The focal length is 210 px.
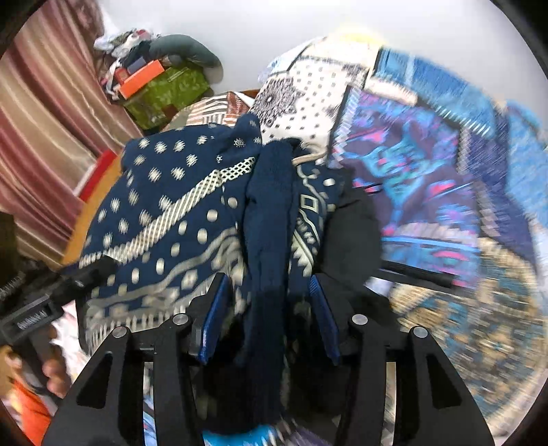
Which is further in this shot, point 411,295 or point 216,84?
point 216,84

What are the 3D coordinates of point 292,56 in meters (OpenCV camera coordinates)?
(0.045, -0.310, 0.289)

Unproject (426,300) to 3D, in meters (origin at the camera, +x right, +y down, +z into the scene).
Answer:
(0.116, 0.053, 0.115)

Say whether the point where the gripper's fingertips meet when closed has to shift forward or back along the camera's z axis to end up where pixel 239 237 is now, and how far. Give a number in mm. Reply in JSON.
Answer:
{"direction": "forward", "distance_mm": 38}

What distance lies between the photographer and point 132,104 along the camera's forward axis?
1.00m

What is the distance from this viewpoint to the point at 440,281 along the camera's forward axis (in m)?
0.11

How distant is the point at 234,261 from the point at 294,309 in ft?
0.18

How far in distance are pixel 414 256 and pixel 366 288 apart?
0.156 feet

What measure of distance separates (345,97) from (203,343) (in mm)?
334

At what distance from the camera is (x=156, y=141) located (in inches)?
7.70

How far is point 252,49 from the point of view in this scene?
939mm

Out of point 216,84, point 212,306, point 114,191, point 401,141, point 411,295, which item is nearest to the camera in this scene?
point 212,306

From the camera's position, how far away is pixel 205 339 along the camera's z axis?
68 millimetres

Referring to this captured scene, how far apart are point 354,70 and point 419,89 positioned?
0.12m

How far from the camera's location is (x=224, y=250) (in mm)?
163

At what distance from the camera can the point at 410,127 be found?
0.21m

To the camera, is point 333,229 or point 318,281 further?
point 333,229

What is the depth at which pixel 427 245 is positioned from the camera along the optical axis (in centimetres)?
12.9

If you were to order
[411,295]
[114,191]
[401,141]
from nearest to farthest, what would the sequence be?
[411,295]
[114,191]
[401,141]

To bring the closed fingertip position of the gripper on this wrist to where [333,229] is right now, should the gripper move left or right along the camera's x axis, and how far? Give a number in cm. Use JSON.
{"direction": "right", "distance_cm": 5.5}

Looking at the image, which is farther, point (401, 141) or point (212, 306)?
point (401, 141)

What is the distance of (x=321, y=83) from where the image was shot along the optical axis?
0.27m

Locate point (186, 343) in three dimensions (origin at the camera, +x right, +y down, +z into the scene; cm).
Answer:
(-3.1, 4.4, 6.7)

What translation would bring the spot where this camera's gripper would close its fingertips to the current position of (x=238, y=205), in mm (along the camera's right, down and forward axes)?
(-26, -55, 50)

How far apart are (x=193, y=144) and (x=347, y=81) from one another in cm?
25.6

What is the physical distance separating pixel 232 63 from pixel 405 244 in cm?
146.9

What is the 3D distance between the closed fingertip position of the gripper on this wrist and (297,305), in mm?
23
